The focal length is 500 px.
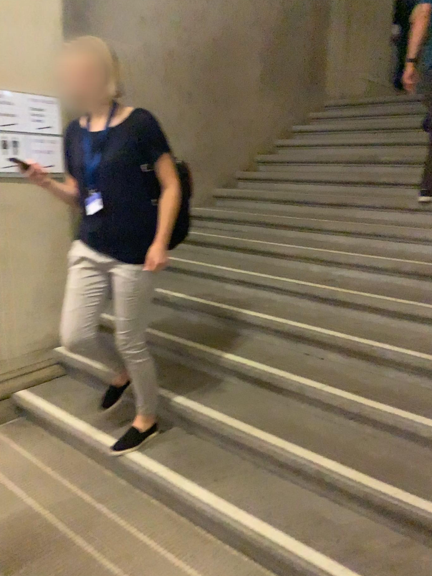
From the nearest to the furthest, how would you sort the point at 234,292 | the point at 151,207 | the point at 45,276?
the point at 151,207, the point at 45,276, the point at 234,292

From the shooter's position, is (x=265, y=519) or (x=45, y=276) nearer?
(x=265, y=519)

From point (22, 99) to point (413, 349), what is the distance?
2.47 m

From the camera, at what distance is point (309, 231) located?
3701 millimetres

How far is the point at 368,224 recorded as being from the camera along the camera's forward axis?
348 cm

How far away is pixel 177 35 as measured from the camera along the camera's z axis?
3926 millimetres

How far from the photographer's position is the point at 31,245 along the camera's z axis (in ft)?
9.71

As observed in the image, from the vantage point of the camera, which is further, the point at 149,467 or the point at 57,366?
the point at 57,366

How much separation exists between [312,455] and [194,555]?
596 millimetres

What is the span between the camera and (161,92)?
3856 millimetres

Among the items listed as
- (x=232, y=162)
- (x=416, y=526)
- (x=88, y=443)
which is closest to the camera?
(x=416, y=526)

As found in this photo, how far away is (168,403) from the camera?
2652 mm

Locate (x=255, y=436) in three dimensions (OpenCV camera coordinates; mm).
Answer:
(178, 669, 2259)

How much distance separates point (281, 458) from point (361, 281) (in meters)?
1.26

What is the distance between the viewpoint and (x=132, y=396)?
2.80 meters

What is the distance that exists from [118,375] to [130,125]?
1335mm

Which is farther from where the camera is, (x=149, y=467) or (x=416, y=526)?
(x=149, y=467)

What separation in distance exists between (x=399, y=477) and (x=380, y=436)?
0.24 meters

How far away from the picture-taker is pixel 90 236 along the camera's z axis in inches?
83.5

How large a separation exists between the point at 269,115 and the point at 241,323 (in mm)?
2669

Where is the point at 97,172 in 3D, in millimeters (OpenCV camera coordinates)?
(-490, -478, 2065)

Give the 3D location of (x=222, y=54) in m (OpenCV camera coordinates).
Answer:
(0.06, -2.02, 4.29)

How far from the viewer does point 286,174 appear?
440 cm
